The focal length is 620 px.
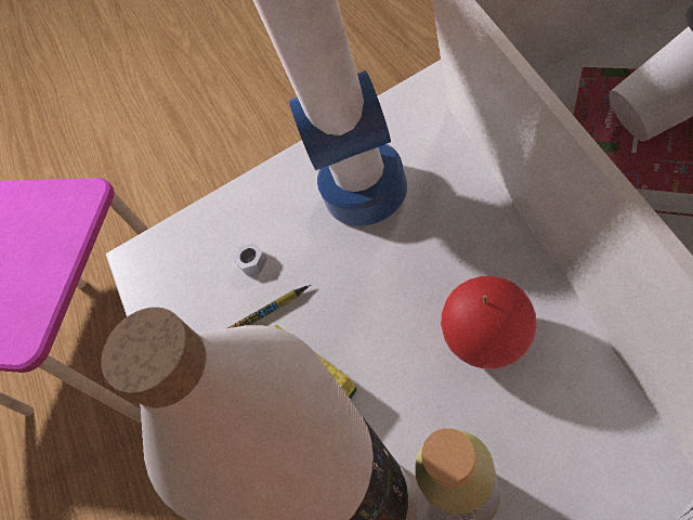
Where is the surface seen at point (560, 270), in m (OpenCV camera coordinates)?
(0.178, 0.009, 0.515)

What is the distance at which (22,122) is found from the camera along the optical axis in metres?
2.29

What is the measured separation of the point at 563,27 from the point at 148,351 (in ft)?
1.79

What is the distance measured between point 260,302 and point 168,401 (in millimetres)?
371

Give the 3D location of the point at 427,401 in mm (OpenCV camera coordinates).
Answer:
(64, 112, 489)

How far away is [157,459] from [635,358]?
1.118ft

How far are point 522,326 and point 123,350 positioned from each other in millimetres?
313

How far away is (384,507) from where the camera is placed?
355 mm

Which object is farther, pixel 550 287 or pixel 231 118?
pixel 231 118

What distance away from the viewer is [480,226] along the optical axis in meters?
0.56

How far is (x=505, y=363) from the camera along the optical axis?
1.495ft

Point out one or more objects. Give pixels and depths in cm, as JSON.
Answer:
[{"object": "bottle", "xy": [250, 426], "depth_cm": 22.7}, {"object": "nut", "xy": [248, 252], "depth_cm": 60.0}]

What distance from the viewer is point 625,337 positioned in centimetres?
43.8

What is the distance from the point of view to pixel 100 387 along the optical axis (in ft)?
4.30

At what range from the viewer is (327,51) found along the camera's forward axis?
399mm

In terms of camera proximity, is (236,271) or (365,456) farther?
(236,271)

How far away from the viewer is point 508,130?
1.600 ft
